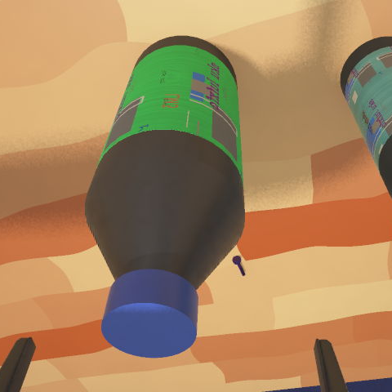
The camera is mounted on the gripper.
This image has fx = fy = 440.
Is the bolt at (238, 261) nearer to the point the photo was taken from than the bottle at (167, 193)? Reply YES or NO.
NO.

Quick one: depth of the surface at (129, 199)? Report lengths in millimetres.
157

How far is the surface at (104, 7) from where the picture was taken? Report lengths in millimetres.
245

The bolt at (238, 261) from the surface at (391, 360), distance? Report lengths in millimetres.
230

